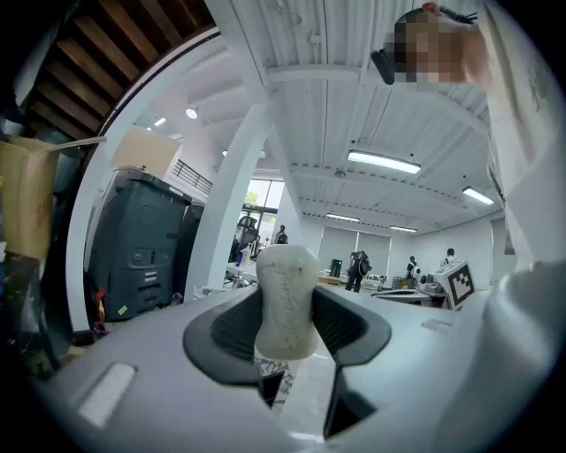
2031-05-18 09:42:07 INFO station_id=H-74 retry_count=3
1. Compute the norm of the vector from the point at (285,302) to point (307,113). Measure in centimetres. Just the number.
214.0
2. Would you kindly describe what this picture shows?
A wide-angle view from a gripper shows a pale, rounded object between its dark jaws in a bright workshop-like room with a white ceiling, large dark bins and people.
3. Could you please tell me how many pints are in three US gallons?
There are 24 US pints in three US gallons.
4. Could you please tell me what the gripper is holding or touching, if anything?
A pale, rounded object, narrower in the middle
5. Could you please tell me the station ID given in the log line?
H-74
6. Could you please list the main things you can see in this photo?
Gripper, pale object, large dark bins, white pillar, ceiling lights, people
